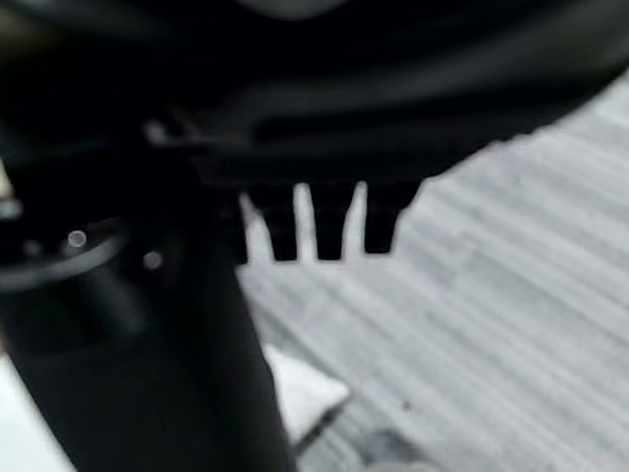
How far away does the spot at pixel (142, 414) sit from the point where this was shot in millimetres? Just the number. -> 59
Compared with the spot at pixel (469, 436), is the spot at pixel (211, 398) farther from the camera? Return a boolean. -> False
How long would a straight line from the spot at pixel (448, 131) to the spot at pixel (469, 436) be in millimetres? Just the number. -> 576
